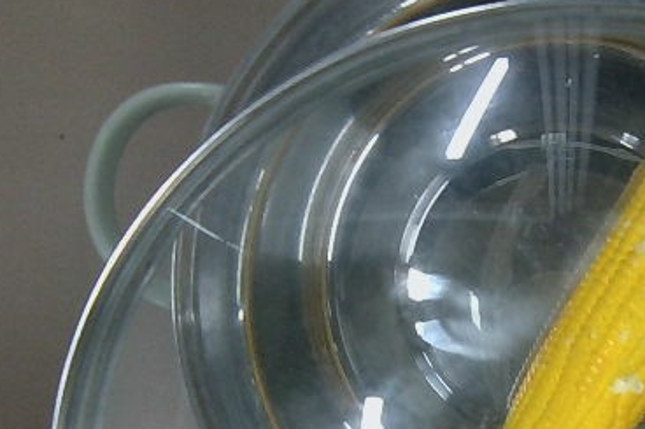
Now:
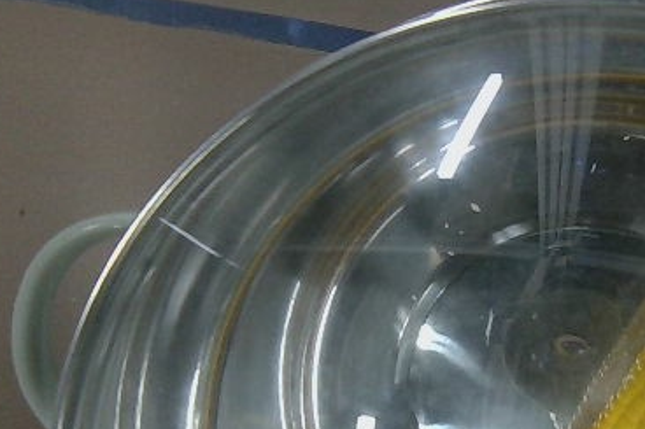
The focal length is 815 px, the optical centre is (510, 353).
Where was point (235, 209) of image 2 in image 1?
[274, 75]
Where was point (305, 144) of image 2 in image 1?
[333, 22]
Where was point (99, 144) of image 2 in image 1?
[133, 75]
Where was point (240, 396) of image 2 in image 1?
[271, 249]
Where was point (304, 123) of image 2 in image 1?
[333, 2]
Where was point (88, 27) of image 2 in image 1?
out of view
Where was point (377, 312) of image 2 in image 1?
[384, 198]
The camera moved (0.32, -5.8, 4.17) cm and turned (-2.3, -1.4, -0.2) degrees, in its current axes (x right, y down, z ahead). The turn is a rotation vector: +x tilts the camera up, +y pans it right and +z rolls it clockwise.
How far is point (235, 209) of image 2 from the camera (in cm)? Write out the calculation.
Same point in image 1: (274, 75)
Lens distortion: small
Without the rotation = (274, 75) rotated by (2.3, 1.4, 0.2) degrees = (293, 39)
Shift in y = 39 - 209 = -170 px
Pixels from centre = 39 - 353 = -314 px
Depth = (focal length * move down - pixels from centre * move ahead) / shift = (815 * (-5.8) - (-314) * 4.17) / (-170) = (-4727 - (-1309.38)) / (-170) = -3417.62 / (-170) = 20.1 cm
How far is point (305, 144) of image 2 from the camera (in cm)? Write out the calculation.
Same point in image 1: (333, 22)
Lens distortion: small
Without the rotation = (333, 22) rotated by (2.3, 1.4, 0.2) degrees = (352, -16)
Shift in y = -16 - 144 = -160 px
Pixels from centre = -16 - 353 = -369 px
Depth = (focal length * move down - pixels from centre * move ahead) / shift = (815 * (-5.8) - (-369) * 4.17) / (-160) = (-4727 - (-1538.73)) / (-160) = -3188.27 / (-160) = 19.9 cm
